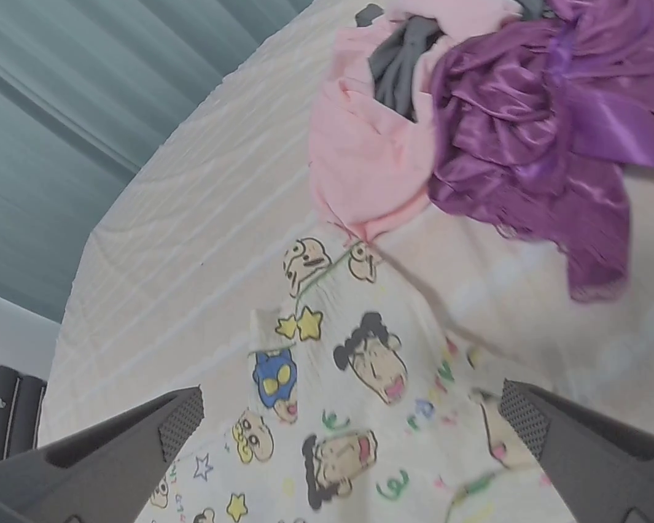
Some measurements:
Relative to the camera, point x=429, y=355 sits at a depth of 173 millimetres.
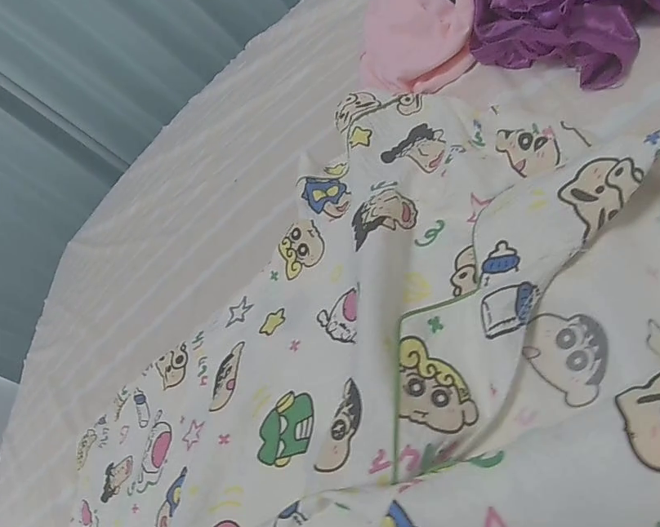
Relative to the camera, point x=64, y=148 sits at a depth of 1487 millimetres.
